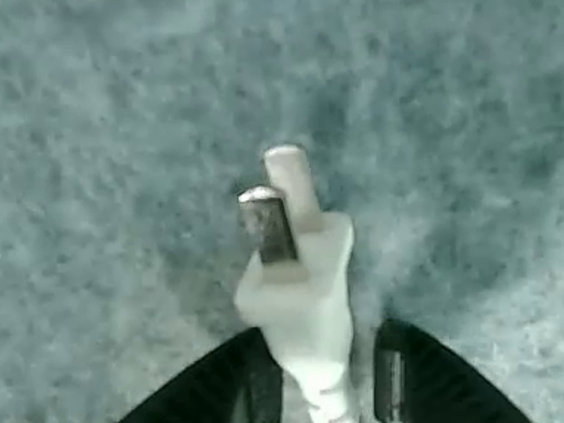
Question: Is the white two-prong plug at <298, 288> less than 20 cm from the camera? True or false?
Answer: true

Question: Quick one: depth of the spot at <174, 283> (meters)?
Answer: 0.129 m

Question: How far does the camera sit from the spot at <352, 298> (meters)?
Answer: 0.129 m

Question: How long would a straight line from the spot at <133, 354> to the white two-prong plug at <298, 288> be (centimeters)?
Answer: 4.7 cm

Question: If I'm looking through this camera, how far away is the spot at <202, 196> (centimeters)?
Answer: 12.1 cm

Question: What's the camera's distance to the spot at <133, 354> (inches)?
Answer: 5.3 in

